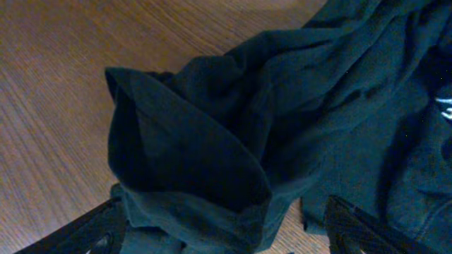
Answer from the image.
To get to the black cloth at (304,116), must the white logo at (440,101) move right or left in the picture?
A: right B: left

B

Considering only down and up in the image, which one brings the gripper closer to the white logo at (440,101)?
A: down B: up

B

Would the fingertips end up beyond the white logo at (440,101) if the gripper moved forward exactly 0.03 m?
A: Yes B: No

B

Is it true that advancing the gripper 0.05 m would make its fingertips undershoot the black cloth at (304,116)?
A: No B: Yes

B

